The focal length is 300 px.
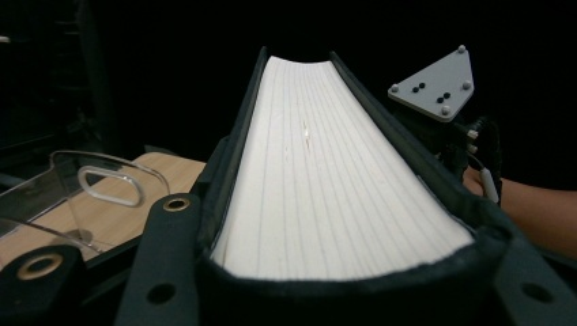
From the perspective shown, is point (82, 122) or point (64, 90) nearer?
point (64, 90)

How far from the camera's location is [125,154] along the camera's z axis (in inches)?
54.46

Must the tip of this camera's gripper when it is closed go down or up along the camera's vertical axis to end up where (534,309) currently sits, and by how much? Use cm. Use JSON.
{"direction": "down", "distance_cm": 2.2}

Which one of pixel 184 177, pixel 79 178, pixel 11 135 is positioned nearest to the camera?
pixel 79 178

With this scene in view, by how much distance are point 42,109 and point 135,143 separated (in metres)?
0.424

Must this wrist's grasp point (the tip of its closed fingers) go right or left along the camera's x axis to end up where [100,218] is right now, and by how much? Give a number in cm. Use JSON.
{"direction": "left", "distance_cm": 23.3}

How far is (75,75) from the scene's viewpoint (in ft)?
5.096

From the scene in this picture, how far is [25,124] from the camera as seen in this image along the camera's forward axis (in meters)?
1.225

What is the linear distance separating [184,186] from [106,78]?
3.196ft

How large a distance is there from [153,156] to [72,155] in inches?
11.44

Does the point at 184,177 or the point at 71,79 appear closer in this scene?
the point at 184,177

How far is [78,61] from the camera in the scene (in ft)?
4.970

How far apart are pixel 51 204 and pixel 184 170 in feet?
0.817

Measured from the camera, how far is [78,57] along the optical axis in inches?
59.21

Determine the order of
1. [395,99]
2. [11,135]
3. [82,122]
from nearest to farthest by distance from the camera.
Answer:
[395,99], [11,135], [82,122]

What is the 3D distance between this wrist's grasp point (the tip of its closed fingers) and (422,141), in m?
0.166

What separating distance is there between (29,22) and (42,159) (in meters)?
0.726

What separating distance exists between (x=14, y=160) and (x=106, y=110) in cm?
75.5

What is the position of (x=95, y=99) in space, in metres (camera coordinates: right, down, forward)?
(-0.838, -0.278, 1.277)

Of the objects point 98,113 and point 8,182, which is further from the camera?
point 8,182

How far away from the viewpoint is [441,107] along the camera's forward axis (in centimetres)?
22.0

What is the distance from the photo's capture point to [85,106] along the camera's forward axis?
5.921 ft

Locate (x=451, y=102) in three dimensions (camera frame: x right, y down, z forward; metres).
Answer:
(0.122, -0.046, 0.220)

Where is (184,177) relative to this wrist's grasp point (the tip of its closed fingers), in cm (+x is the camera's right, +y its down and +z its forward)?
(-19.7, 2.3, 42.1)

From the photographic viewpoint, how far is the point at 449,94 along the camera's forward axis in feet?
0.735

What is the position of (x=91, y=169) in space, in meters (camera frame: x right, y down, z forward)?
(-0.197, 0.006, 0.294)

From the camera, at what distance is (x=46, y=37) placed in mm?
1504
